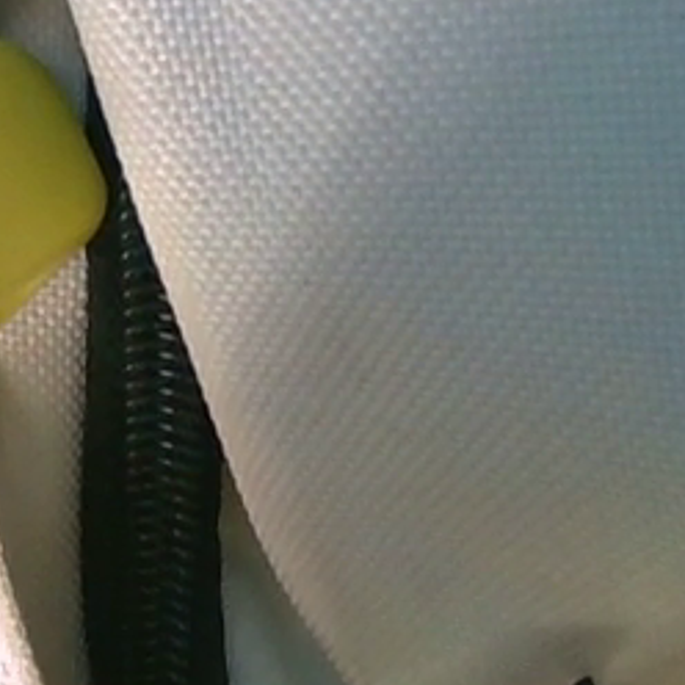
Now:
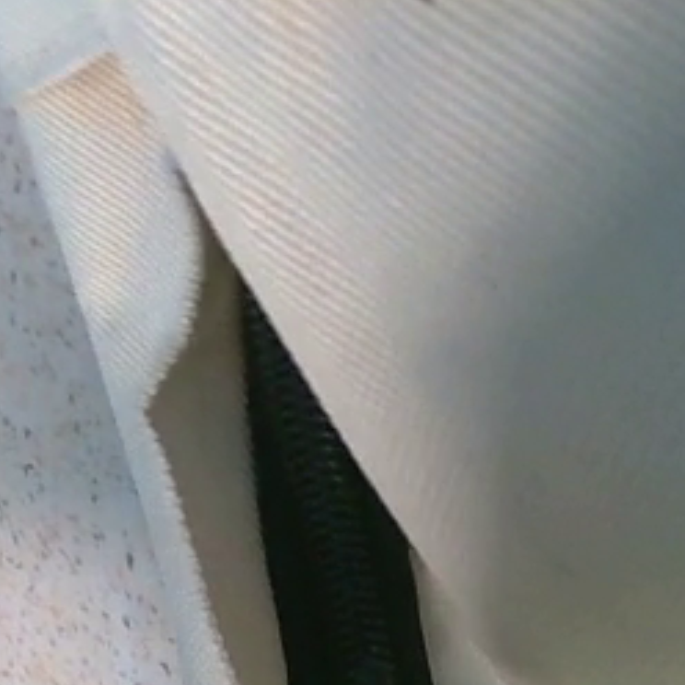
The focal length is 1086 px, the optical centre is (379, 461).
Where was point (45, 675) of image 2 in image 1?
out of view
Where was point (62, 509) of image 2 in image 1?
hidden
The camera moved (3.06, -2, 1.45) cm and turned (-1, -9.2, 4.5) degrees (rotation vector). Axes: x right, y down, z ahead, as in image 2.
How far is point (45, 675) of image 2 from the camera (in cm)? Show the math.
Same point in image 1: out of view, so can't triangulate
Estimated depth ≈ 30.0 cm
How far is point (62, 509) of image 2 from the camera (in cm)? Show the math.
Same point in image 1: hidden, so can't triangulate
Estimated depth ≈ 26.6 cm
